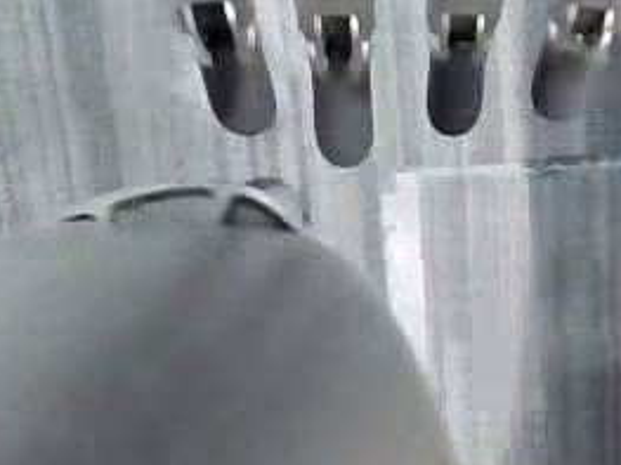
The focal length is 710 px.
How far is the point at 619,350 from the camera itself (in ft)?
2.017

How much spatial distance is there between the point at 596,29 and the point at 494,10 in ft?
0.080

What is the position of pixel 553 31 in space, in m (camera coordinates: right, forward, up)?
(0.054, 0.153, 0.044)

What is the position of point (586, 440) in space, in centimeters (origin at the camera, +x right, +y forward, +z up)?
(25.1, 62.1, -18.9)

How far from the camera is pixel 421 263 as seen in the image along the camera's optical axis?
602 millimetres

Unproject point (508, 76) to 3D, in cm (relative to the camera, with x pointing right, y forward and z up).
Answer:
(16.8, 59.0, 13.2)

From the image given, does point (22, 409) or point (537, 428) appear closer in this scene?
point (22, 409)

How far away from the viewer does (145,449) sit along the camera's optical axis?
0.151 m

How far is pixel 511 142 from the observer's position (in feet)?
1.953

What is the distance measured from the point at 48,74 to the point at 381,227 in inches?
10.98

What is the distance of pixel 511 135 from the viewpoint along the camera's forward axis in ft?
1.951

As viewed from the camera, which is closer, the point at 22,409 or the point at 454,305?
the point at 22,409

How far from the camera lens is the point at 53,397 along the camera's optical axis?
15.9cm

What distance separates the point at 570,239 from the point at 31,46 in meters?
0.456

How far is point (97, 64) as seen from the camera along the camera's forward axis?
22.81 inches

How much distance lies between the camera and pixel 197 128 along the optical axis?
58.6cm

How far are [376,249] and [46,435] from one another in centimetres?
46.4

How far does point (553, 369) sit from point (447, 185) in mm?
192

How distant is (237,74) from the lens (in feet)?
0.489

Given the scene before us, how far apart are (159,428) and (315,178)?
0.445 m
